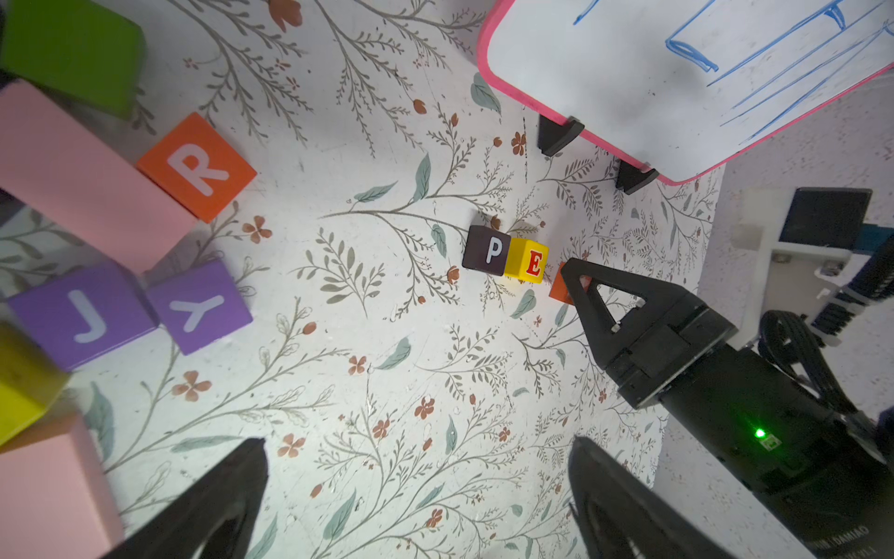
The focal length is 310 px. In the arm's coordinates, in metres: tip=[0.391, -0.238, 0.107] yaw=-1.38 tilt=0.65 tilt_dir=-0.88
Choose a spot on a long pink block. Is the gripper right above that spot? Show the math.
Long pink block: at (63, 171)
Spot straight below the gripper: (325, 341)
Gap right in the image ~ -0.089 m
Gap up in the image ~ 0.081 m
Image right, in the arm's axes = (cos(yaw), sin(yaw)) = (cos(-1.38), sin(-1.38)) = (0.190, -0.982)
Image up, in the arm's axes = (-sin(yaw), cos(yaw)) = (0.982, 0.190)
Move = gap right * image right + gap up * image up = -0.089 * (0.190, -0.982) + 0.081 * (0.982, 0.190) = (0.063, 0.103) m
Target = tip + move = (0.391, -0.238) + (0.063, 0.103) = (0.454, -0.135) m
Distance to move = sqrt(0.063**2 + 0.103**2) = 0.121 m
Lined up (within 0.02 m)? 0.121 >= 0.02, so no
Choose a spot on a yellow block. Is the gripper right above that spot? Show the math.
Yellow block: at (526, 264)
Spot straight below the gripper: (325, 341)
Gap right in the image ~ 0.149 m
Gap up in the image ~ 0.033 m
Image right, in the arm's axes = (cos(yaw), sin(yaw)) = (cos(-1.38), sin(-1.38)) = (0.190, -0.982)
Image up, in the arm's axes = (-sin(yaw), cos(yaw)) = (0.982, 0.190)
Move = gap right * image right + gap up * image up = 0.149 * (0.190, -0.982) + 0.033 * (0.982, 0.190) = (0.061, -0.140) m
Target = tip + move = (0.391, -0.238) + (0.061, -0.140) = (0.452, -0.378) m
Distance to move = sqrt(0.061**2 + (-0.140)**2) = 0.153 m
Lined up (within 0.02 m)? 0.153 >= 0.02, so no
